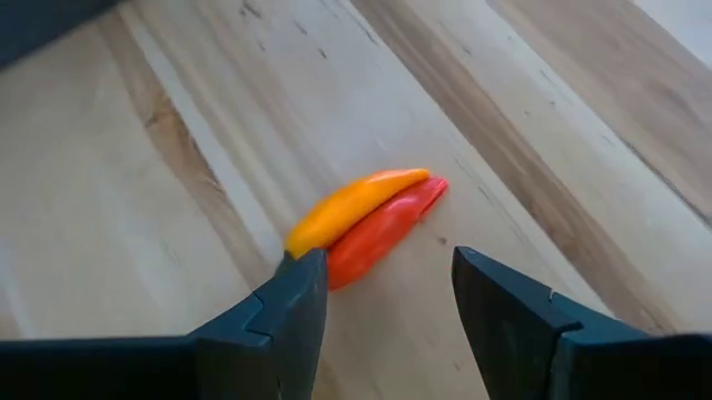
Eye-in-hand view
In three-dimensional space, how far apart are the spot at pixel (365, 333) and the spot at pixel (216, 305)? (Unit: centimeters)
roughly 5.5 centimetres

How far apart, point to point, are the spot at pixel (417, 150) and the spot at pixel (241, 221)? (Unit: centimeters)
roughly 7.2 centimetres

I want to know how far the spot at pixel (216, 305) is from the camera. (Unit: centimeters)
roughly 13.1 centimetres

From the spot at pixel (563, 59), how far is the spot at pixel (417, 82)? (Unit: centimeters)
roughly 5.7 centimetres

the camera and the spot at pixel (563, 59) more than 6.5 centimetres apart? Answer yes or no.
yes

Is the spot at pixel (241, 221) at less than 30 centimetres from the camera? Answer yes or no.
yes

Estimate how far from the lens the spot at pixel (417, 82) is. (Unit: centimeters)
roughly 14.3 centimetres

